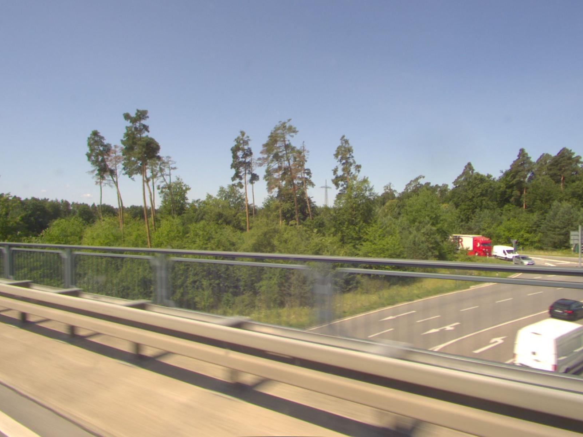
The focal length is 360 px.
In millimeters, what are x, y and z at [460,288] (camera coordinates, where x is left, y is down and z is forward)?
(-19409, 7701, 41533)

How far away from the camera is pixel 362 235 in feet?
186

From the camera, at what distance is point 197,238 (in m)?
45.8

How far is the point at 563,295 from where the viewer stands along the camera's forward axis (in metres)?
39.3

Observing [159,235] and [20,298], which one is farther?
[159,235]

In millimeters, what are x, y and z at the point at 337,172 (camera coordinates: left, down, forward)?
(-8954, -8737, 70420)

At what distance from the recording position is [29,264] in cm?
678

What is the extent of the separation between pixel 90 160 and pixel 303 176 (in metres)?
39.8

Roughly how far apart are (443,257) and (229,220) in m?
44.5

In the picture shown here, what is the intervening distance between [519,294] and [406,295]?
12.5m

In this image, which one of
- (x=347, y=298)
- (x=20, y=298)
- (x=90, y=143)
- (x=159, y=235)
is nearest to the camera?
(x=20, y=298)

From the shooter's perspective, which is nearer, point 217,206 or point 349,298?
point 349,298

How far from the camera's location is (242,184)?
206 ft

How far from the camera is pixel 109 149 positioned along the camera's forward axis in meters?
57.7

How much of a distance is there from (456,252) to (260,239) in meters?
56.0

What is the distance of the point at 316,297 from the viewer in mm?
38469

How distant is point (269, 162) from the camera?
55.6 m

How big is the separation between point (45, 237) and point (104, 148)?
16721 mm

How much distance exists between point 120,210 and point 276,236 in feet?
124

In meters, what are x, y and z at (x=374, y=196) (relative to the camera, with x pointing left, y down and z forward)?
(-13.96, -3.52, 60.76)

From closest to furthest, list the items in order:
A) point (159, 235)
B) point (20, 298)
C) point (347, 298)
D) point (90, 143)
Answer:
point (20, 298) < point (347, 298) < point (159, 235) < point (90, 143)

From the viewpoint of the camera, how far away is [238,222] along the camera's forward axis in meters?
69.1

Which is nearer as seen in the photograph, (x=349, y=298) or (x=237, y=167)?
(x=349, y=298)
